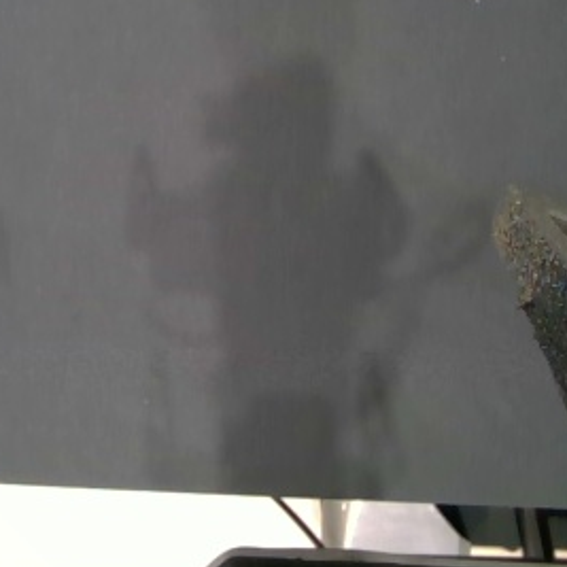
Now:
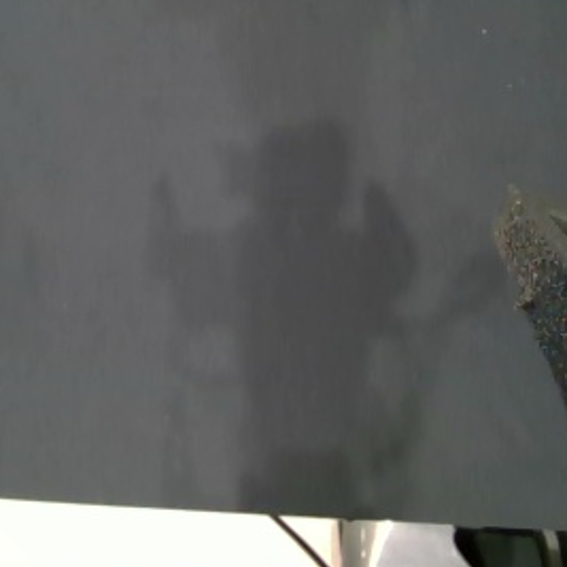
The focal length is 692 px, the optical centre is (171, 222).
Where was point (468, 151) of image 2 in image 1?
[458, 127]
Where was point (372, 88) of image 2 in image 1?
[359, 60]
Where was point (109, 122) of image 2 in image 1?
[82, 96]
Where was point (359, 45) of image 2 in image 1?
[346, 14]
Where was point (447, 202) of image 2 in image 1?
[435, 180]
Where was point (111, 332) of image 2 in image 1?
[89, 315]
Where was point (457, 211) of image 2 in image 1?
[446, 189]
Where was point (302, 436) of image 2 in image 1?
[285, 417]
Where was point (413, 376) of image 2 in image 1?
[398, 357]
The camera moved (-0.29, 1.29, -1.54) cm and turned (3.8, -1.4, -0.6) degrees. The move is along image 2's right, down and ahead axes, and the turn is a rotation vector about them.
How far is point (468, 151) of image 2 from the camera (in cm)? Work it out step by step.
In image 1: (458, 127)
Lens distortion: small
Corrected for the turn = (458, 127) rotated by (-3.8, 1.4, 0.6) degrees = (477, 176)
Disparity in y = 176 - 151 = 25 px
Pixels from centre = 176 - 222 = -46 px
Depth = (focal length × move down - pixels from centre × move ahead) / disparity = (692 × 1.29 - (-46) × (-1.54)) / 25 = (892.68 - 70.84) / 25 = 821.84 / 25 = 32.9 cm
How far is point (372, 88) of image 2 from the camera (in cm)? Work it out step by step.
In image 1: (359, 60)
Lens distortion: small
Corrected for the turn = (359, 60) rotated by (-3.8, 1.4, 0.6) degrees = (376, 109)
Disparity in y = 109 - 88 = 21 px
Pixels from centre = 109 - 222 = -113 px
Depth = (focal length × move down - pixels from centre × move ahead) / disparity = (692 × 1.29 - (-113) × (-1.54)) / 21 = (892.68 - 174.02) / 21 = 718.66 / 21 = 34.2 cm
